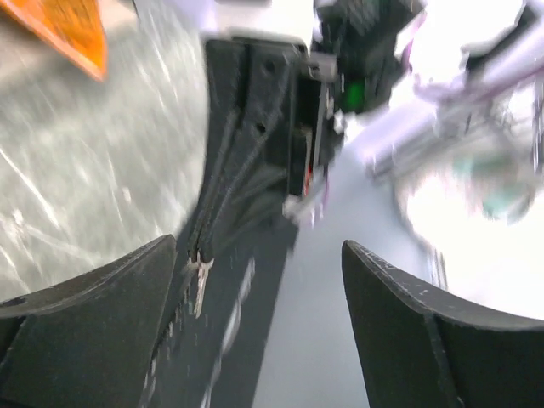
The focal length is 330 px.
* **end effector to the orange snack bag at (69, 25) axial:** 11.9 inches.
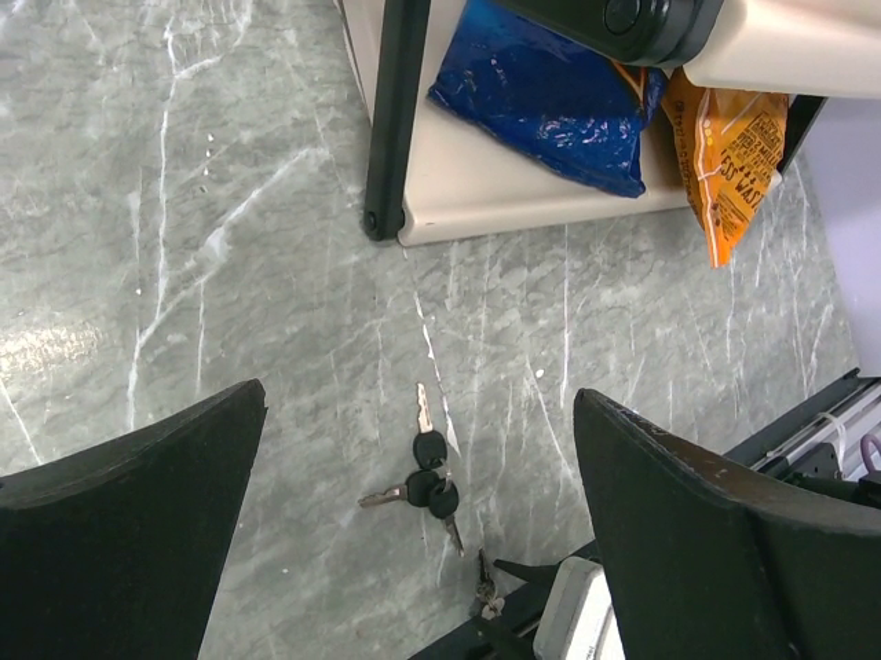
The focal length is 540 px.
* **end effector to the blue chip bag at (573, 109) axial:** 10.3 inches.
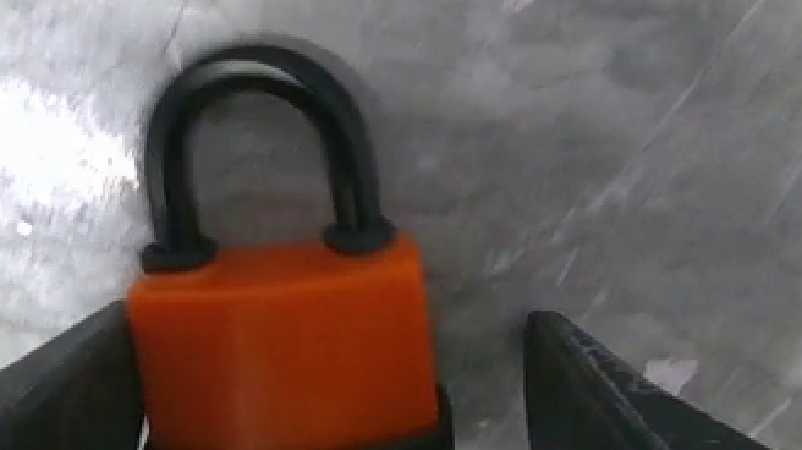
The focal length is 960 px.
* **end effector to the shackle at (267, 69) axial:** 0.8 inches.
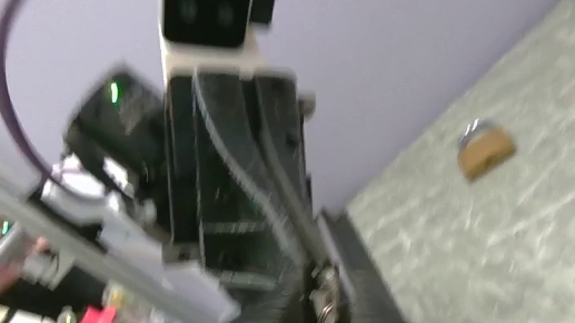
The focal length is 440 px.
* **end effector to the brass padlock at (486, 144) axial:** 13.4 inches.
